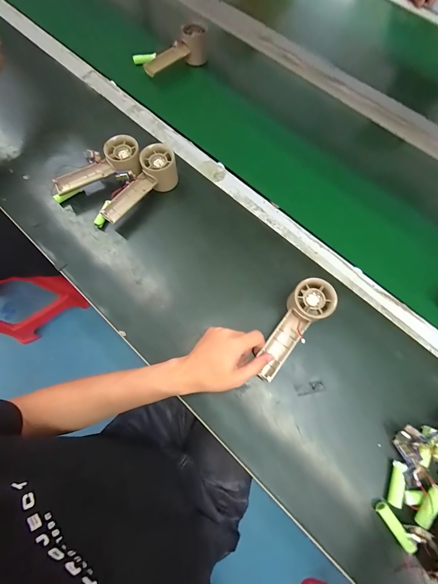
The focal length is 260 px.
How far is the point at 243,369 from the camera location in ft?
1.104

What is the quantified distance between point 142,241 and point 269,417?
0.359 meters

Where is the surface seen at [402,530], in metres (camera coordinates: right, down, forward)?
(0.219, 0.286, 0.308)

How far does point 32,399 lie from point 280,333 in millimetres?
353

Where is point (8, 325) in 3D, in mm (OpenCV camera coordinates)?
(-818, 131, 1002)

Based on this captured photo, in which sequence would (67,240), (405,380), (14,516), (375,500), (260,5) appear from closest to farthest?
(14,516)
(375,500)
(405,380)
(67,240)
(260,5)

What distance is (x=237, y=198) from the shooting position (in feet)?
1.564

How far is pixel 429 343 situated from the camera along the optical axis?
1.292 feet

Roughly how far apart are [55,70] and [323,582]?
5.576 ft

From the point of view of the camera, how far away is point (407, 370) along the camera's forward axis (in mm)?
386

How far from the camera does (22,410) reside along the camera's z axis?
336 mm

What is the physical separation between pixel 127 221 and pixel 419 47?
1.302 metres

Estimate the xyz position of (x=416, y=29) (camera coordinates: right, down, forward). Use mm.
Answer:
(685, -910, 891)

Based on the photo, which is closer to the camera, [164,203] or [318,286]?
[318,286]

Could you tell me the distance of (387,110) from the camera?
54.2 cm

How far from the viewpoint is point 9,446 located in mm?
275

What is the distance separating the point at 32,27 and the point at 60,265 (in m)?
0.655

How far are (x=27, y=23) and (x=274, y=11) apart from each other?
2.864 feet

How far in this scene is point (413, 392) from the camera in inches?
14.78

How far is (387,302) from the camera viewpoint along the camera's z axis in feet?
1.351

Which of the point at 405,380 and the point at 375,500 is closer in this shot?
the point at 375,500

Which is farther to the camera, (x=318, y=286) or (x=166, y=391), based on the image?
(x=318, y=286)

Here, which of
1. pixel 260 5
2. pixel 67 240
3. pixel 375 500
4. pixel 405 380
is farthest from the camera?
pixel 260 5
